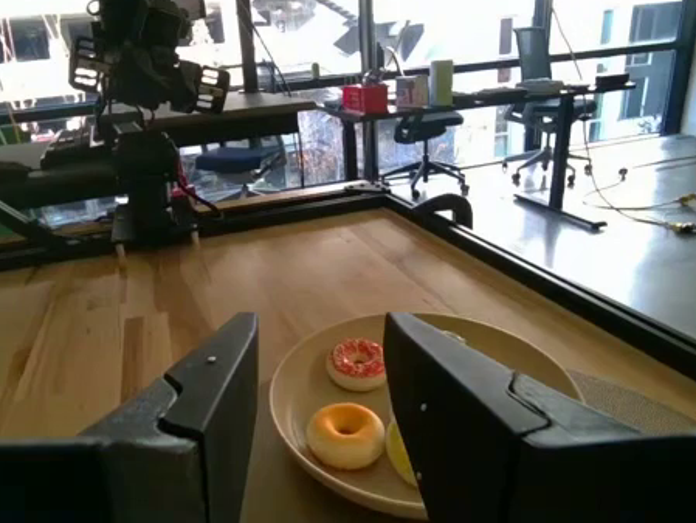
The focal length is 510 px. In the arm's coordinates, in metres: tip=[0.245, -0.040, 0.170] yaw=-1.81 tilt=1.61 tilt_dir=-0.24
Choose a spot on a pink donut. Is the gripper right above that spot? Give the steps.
Pink donut: at (358, 362)
Going straight down, the gripper lands: below the image
Offset right in the image ≈ 0.033 m
Offset up in the image ≈ 0.231 m
Image right, in the arm's axes = (cos(yaw), sin(yaw)) = (cos(-1.81), sin(-1.81)) = (-0.237, -0.972)
Image up, in the arm's axes = (-sin(yaw), cos(yaw)) = (0.972, -0.237)
Move = offset right × image right + offset up × image up = 0.033 × (-0.237, -0.972) + 0.231 × (0.972, -0.237) = (0.217, -0.087) m
Goal = tip + move = (0.245, -0.040) + (0.217, -0.087) = (0.462, -0.127) m
Distance to move = √(0.217² + (-0.087)²) = 0.234 m
Lined up (within 0.02 m)? 0.234 ≥ 0.02, so no
